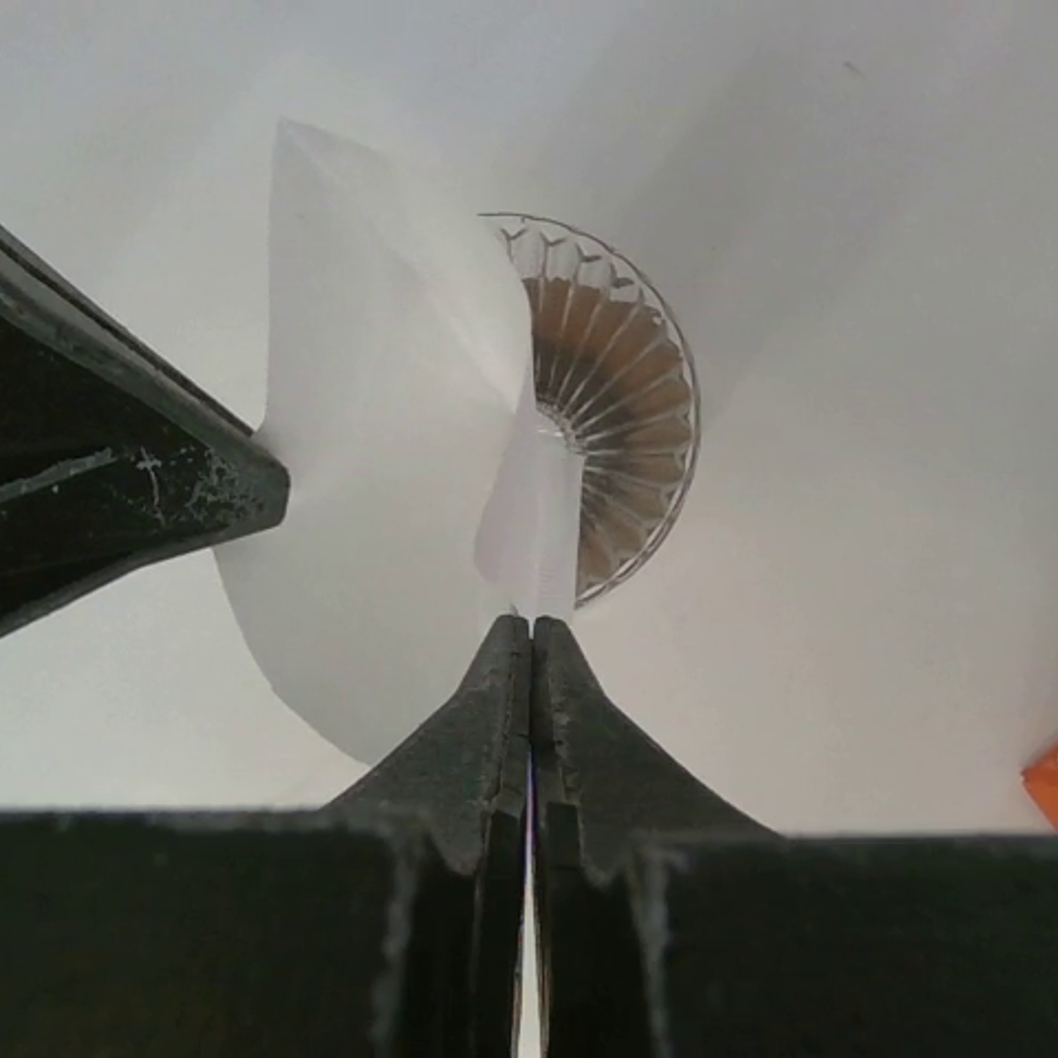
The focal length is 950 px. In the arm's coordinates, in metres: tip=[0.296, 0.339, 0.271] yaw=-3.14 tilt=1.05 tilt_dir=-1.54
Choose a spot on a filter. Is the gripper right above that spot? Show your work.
Filter: at (373, 444)
Spot straight below the gripper: (559, 662)
Error right in the image ≈ -0.028 m
Error up in the image ≈ 0.034 m
Image right, in the arm's axes = (cos(yaw), sin(yaw)) = (cos(-3.14), sin(-3.14)) = (-1.000, -0.002)
Image up, in the arm's axes = (-sin(yaw), cos(yaw)) = (0.002, -1.000)
Move = error right * image right + error up * image up = -0.028 * (-1.000, -0.002) + 0.034 * (0.002, -1.000) = (0.028, -0.034) m
New position = tip + move = (0.296, 0.339) + (0.028, -0.034) = (0.324, 0.305) m
Length of the move = sqrt(0.028^2 + (-0.034)^2) = 0.044 m
Lined up (within 0.02 m)? 0.044 >= 0.02, so no
